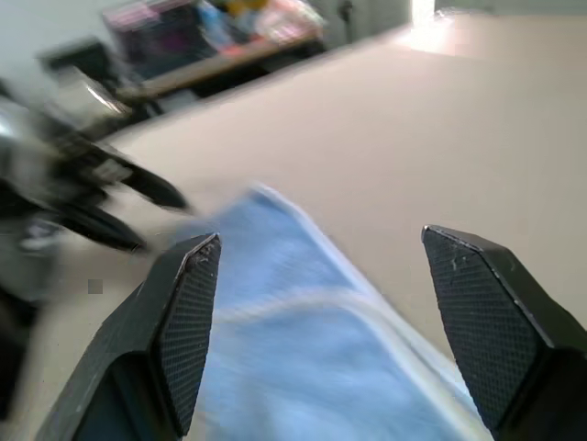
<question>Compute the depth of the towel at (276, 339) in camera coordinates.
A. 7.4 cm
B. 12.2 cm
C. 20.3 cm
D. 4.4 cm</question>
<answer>C</answer>
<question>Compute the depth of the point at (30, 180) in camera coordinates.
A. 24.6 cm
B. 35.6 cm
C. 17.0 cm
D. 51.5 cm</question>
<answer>A</answer>
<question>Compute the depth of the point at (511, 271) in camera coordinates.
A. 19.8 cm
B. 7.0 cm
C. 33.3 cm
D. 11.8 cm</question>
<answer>B</answer>
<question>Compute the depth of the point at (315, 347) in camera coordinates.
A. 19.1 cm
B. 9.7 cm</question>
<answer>A</answer>
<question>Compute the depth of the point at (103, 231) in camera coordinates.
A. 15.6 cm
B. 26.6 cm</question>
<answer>B</answer>
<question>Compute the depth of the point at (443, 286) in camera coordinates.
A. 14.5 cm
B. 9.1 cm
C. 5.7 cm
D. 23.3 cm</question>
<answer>B</answer>
